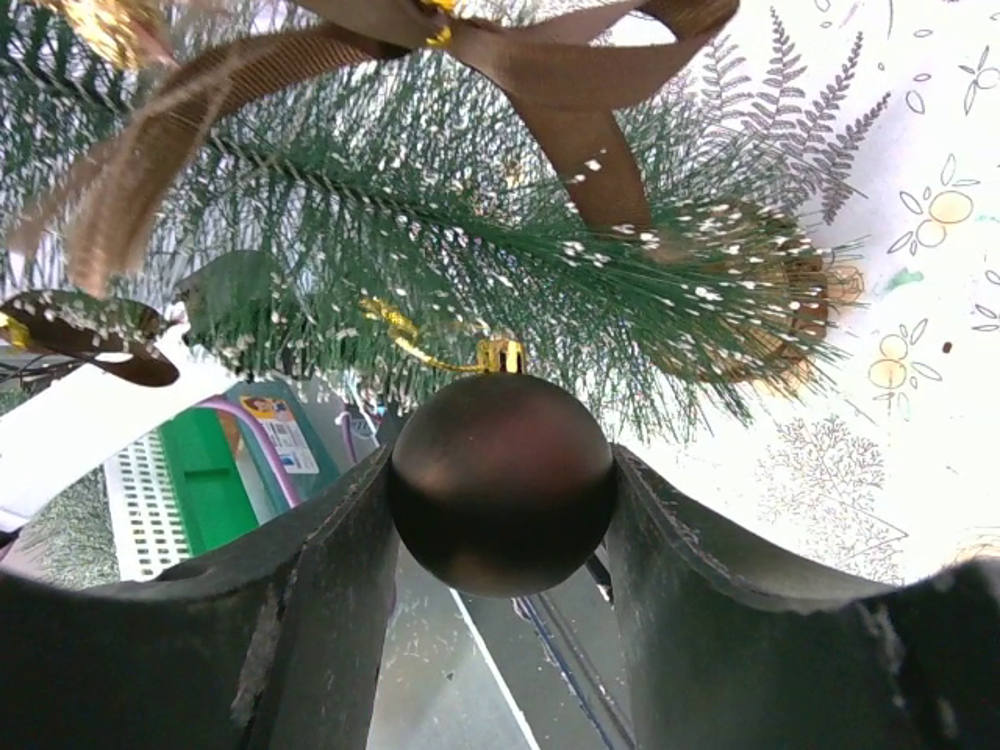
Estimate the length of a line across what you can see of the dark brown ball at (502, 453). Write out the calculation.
Physical span ≈ 4.6 cm
Endpoints: (502, 372), (502, 597)
Apparent span = 597 − 372 = 225 px
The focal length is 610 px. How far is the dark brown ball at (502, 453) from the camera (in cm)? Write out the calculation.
Depth = focal length × physical span ÷ apparent span = 610 × 4.6 ÷ 225 = 12.5 cm
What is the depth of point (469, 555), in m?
0.121
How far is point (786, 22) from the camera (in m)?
0.252
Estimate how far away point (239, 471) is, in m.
0.566
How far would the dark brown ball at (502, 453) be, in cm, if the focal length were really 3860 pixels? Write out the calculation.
Depth = focal length × physical span ÷ apparent span = 3860 × 4.6 ÷ 225 = 78.9 cm
